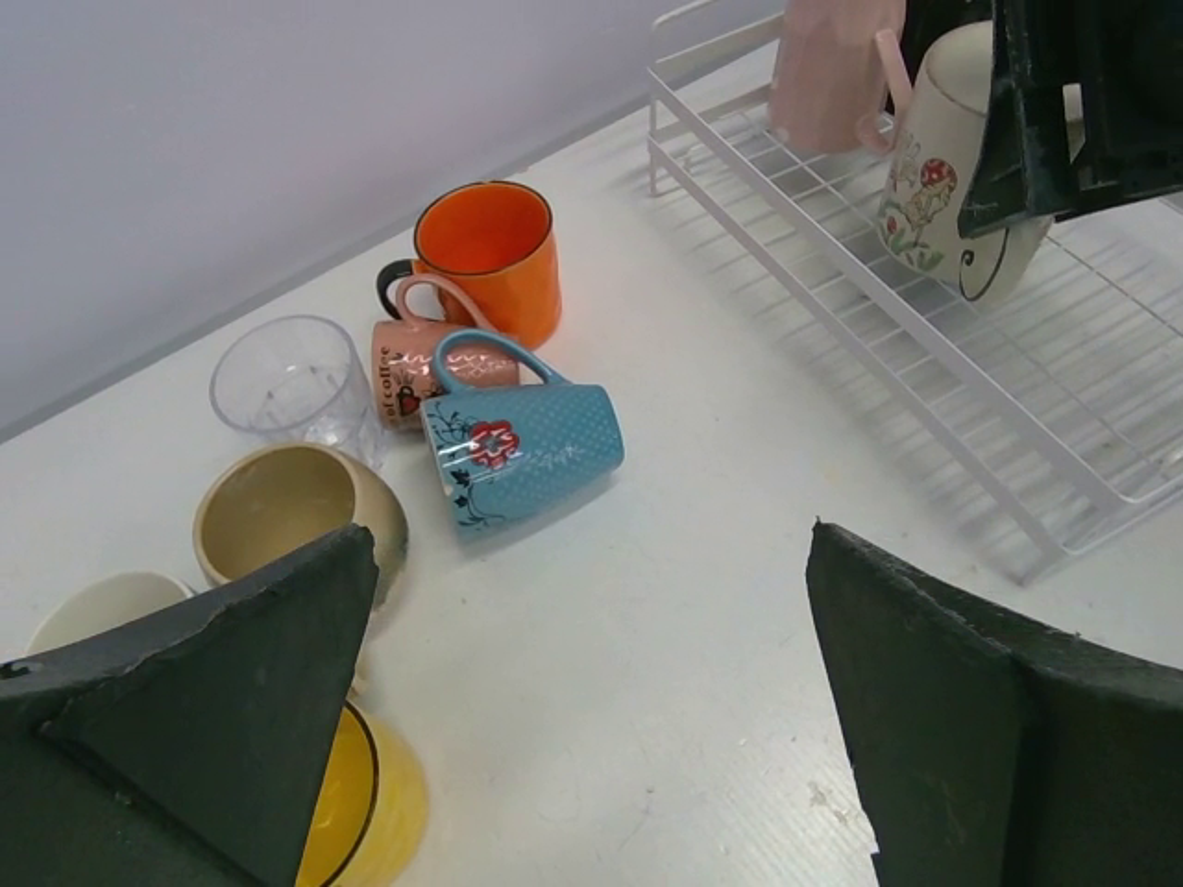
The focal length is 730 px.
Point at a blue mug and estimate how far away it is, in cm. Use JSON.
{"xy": [527, 444], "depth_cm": 38.8}
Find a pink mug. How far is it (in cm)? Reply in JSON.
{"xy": [832, 74], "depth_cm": 48.2}
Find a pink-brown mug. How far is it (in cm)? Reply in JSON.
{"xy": [411, 361], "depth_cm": 43.2}
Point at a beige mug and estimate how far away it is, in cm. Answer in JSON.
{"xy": [296, 509], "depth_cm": 39.7}
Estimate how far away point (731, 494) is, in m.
0.44
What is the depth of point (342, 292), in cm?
56.0
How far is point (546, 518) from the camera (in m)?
0.44
